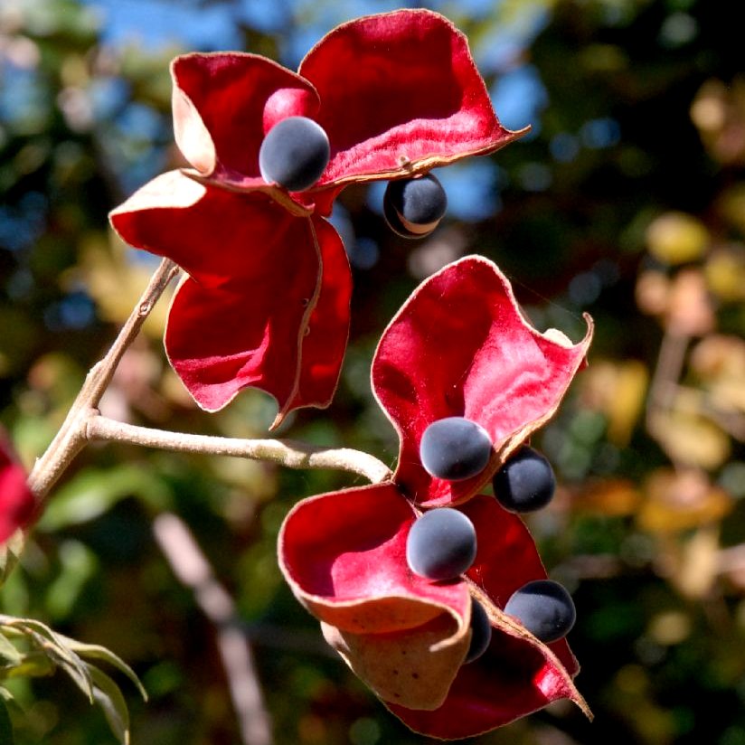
teleop here, will the dark blue-black seed seen at <441, 544> fit between the pads at 2 centimeters open?

yes

In the real world, how long is the thin twig seen at <239, 447> (centimeters)?

Roughly 4.5 centimeters at its longest.

Guess how far the dark blue-black seed seen at <441, 544> is from the lens. Measure in centimeters.

Somewhere near 25.1 centimeters.

How much distance lies between the dark blue-black seed seen at <441, 544> and the thin twig seen at <239, 447>, point to point (centimeters)?

It comes to 3.2 centimeters.

The thin twig seen at <239, 447> — depth (centimeters)?

25.7 centimeters, roughly.

